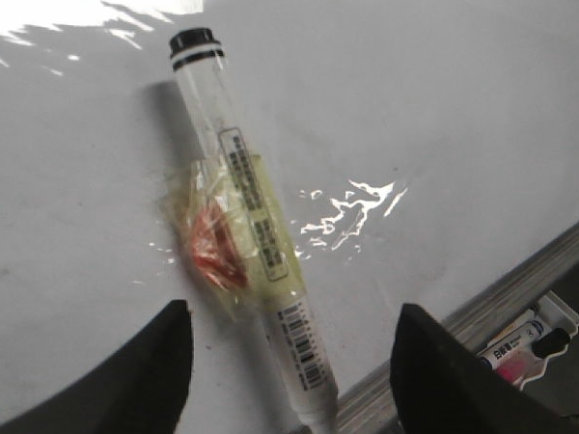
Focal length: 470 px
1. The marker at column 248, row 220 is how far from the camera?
Around 12.6 cm.
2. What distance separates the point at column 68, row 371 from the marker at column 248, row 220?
Approximately 5.8 cm.
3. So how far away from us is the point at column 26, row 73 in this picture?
Approximately 11.7 cm.
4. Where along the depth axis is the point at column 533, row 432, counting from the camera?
Roughly 6.7 cm.
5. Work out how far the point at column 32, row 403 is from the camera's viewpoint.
Estimated at 11.6 cm.
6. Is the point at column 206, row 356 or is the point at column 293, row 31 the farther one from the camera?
I think the point at column 293, row 31.
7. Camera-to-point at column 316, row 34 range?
Somewhere near 17.1 cm.
